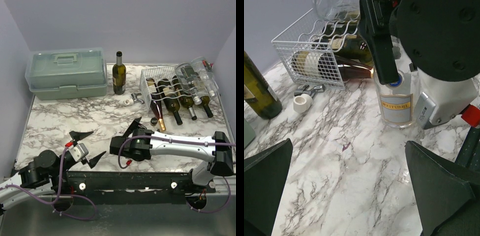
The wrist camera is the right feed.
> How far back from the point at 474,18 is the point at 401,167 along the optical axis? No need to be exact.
29 centimetres
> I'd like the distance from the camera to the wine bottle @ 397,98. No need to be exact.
36 centimetres
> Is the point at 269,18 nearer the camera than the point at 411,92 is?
no
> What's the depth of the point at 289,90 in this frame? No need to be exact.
62 centimetres
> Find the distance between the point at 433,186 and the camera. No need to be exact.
10 centimetres
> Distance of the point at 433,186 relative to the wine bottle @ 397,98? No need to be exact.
28 centimetres
